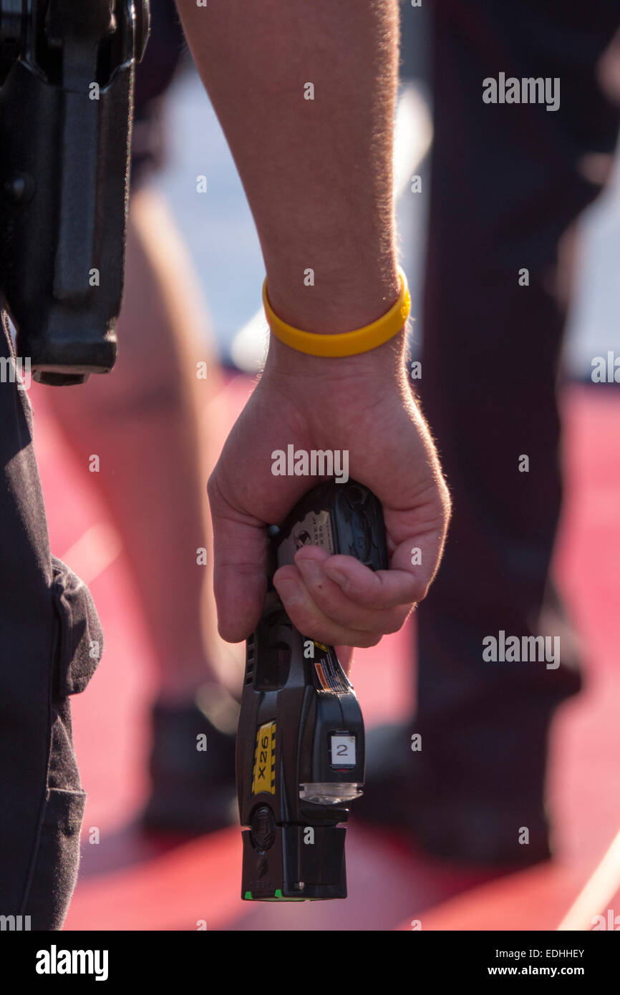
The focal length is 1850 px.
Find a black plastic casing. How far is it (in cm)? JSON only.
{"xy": [300, 716], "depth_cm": 85.2}
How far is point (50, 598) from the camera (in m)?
0.800
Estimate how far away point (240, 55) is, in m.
0.809
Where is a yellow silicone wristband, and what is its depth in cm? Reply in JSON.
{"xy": [342, 337], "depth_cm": 85.8}
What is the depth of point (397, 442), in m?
0.860
